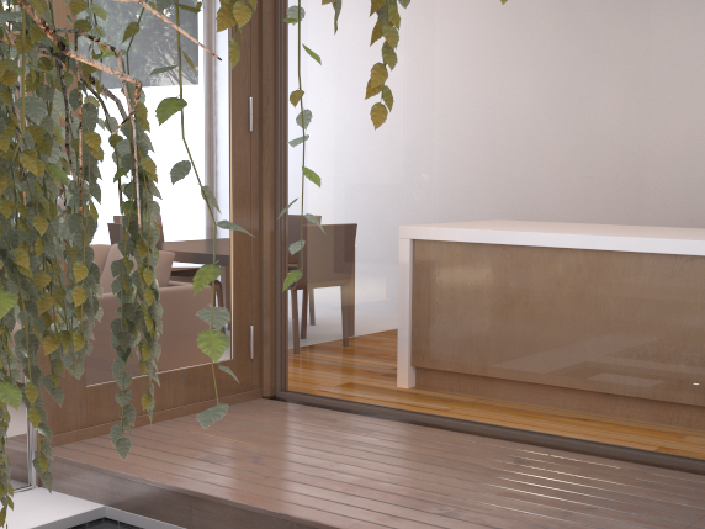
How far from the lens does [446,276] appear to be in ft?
13.6

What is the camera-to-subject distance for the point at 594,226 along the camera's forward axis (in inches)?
145

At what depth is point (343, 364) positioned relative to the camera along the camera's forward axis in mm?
4561

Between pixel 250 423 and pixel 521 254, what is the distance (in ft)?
4.29

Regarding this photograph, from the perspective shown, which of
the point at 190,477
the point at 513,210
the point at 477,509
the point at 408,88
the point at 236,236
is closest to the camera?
the point at 477,509

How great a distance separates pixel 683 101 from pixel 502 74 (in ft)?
2.50

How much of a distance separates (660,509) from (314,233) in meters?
2.12

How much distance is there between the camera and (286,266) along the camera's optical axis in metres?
4.75

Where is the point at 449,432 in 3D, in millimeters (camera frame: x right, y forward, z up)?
(393, 4080, -663)

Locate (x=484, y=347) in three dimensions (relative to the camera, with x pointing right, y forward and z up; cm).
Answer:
(52, 405, -32)

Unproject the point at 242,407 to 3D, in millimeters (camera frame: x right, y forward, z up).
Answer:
(-451, 4628, -620)

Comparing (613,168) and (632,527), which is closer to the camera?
(632,527)

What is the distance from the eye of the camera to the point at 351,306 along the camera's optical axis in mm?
4504

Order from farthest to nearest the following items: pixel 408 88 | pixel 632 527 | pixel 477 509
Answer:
pixel 408 88 → pixel 477 509 → pixel 632 527

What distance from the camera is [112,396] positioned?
167 inches

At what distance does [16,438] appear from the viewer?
3974 mm

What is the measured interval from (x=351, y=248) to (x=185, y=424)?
972mm

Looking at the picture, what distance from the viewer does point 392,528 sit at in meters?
3.01

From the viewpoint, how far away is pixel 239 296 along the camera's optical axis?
4.69m

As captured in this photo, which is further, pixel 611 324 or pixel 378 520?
pixel 611 324

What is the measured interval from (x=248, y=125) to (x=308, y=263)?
65 centimetres

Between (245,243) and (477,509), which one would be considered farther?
(245,243)

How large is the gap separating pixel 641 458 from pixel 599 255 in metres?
0.75
